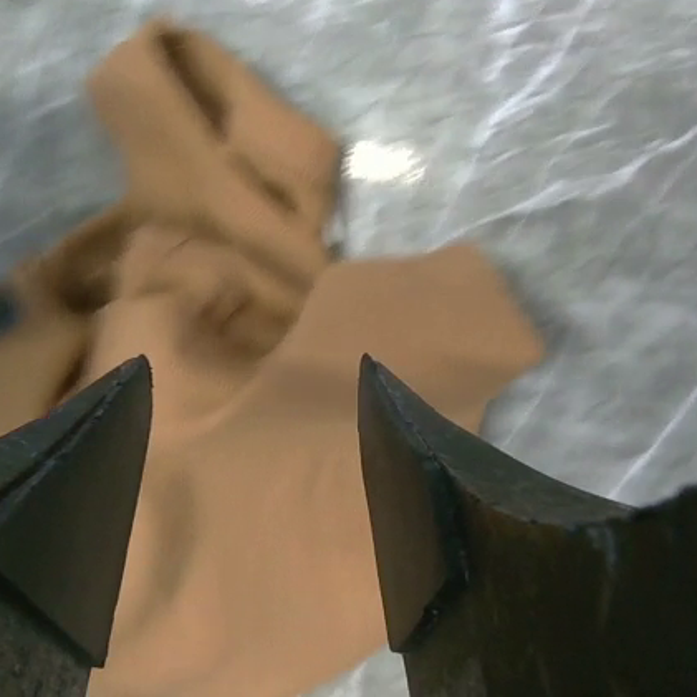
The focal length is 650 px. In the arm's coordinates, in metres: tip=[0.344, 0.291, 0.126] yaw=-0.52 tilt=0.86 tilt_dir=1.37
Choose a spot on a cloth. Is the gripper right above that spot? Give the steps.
Cloth: at (207, 273)
Going straight down, the gripper lands at: (319, 344)
Offset right in the picture ≈ -0.046 m
Offset up in the picture ≈ 0.021 m
Picture right, in the arm's axes = (cos(yaw), sin(yaw)) = (cos(-0.52), sin(-0.52)) = (0.868, -0.497)
Picture up, in the arm's axes = (-sin(yaw), cos(yaw)) = (0.497, 0.868)
Move = offset right * picture right + offset up * picture up = -0.046 * (0.868, -0.497) + 0.021 * (0.497, 0.868) = (-0.029, 0.041) m
Target = tip + move = (0.344, 0.291) + (-0.029, 0.041) = (0.315, 0.332) m
Distance to move = sqrt((-0.029)^2 + 0.041^2) = 0.050 m
Lined up (within 0.02 m)? 0.050 >= 0.02, so no
